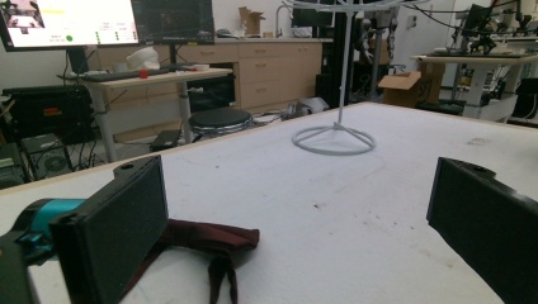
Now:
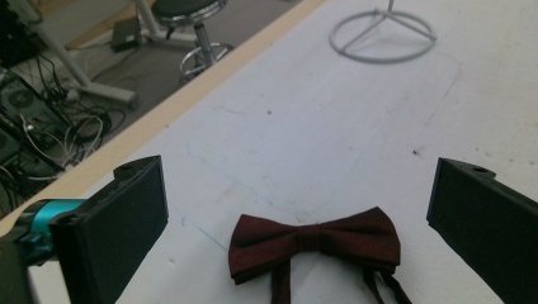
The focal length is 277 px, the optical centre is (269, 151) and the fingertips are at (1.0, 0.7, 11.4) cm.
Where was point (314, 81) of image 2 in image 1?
[264, 155]
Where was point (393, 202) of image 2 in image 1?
[277, 232]
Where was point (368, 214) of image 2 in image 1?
[245, 229]
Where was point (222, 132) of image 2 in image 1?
[173, 171]
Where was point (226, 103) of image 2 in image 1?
[189, 157]
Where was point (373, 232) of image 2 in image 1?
[238, 235]
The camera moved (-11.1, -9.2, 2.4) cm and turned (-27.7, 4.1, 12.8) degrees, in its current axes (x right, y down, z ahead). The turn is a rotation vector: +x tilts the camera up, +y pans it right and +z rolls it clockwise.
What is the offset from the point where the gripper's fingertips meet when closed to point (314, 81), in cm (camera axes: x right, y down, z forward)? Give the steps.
In image 1: (264, 155)
Lens distortion: small
Corrected for the turn = (264, 155) rotated by (27.7, -4.1, -12.8) degrees = (227, 15)
Disparity in x = 227 - 314 = -87 px
Pixels from centre = 227 - 269 = -42 px
Depth = (focal length * move right - pixels from centre * move ahead) / disparity = (277 * (-11.1) - (-42) * 2.4) / (-87) = (-3074.7 - (-100.8)) / (-87) = -2973.9 / (-87) = 34.2 cm
Right of the camera = (x - centre x) * depth / focal length = (314 - 269) * 34.2 / 277 = 5.6 cm
Down from the camera = (y - centre y) * depth / focal length = (81 - 151) * 34.2 / 277 = -8.6 cm
From the fingertips = (right, down, depth) - fingertips = (5.6, -8.6, 34.2) - (1.0, 0.7, 11.4) = (4.6, -9.3, 22.8) cm
Between the fingers? no
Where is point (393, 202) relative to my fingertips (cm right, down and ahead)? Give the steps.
In image 1: (277, 232)
Lens distortion: small
Corrected for the turn = (277, 232) rotated by (27.7, -4.1, -12.8) degrees = (259, 95)
Disparity in x = 259 - 393 = -134 px
Pixels from centre = 259 - 269 = -10 px
Depth = (focal length * move right - pixels from centre * move ahead) / disparity = (277 * (-11.1) - (-10) * 2.4) / (-134) = (-3074.7 - (-24)) / (-134) = -3050.7 / (-134) = 22.8 cm
Right of the camera: about 10.4 cm
Down from the camera: about 4.2 cm
From the fingertips = (right, down, depth) - fingertips = (10.4, 4.2, 22.8) - (1.0, 0.7, 11.4) = (9.4, 3.5, 11.4) cm
Between the fingers? no
